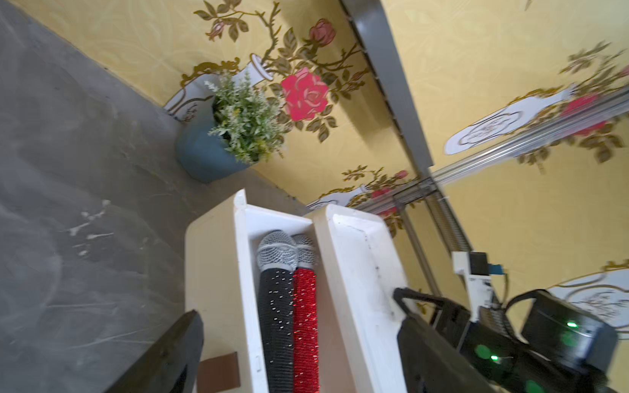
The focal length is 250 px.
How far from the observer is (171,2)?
36.3cm

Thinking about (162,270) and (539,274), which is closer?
(162,270)

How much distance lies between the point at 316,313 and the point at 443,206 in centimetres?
66.2

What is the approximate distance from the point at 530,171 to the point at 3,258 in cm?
110.3

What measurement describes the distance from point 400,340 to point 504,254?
2.747 ft

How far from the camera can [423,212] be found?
0.883m

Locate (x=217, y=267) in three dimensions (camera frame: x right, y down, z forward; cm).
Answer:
(-8.4, 5.7, 21.6)

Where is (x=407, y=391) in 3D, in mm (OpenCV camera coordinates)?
(30, 59, 88)

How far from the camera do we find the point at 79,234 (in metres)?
0.290

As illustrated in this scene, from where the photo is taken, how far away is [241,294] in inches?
7.69

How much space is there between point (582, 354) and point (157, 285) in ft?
1.646

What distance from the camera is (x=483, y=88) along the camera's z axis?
0.643 meters

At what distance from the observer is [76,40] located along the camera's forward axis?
367 mm

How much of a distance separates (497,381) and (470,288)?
100mm

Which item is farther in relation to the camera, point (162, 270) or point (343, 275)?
point (162, 270)

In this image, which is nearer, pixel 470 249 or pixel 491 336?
pixel 491 336

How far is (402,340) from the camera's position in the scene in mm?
93

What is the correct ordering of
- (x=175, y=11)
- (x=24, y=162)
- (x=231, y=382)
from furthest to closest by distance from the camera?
(x=175, y=11) > (x=24, y=162) > (x=231, y=382)

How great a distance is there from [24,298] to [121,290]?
0.088 metres

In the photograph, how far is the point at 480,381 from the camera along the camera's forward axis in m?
0.070

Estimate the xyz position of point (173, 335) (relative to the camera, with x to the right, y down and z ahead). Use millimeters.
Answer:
(-45, 41, 80)

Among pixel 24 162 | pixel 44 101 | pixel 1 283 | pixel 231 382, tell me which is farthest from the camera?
pixel 44 101

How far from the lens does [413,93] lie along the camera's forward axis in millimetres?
609
